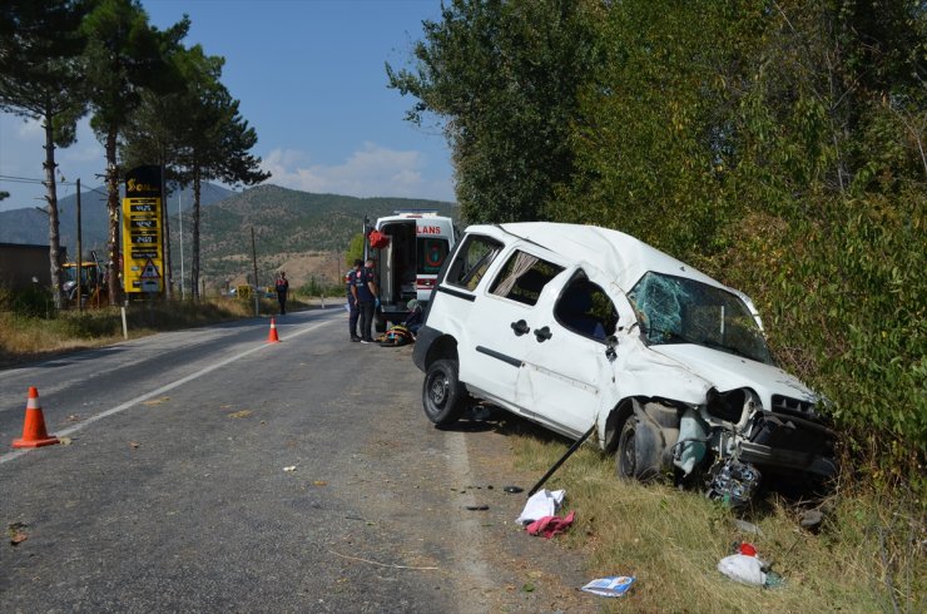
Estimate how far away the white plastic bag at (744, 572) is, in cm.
474.6
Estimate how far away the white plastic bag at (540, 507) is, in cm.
601.6
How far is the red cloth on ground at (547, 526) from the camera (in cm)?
574.2
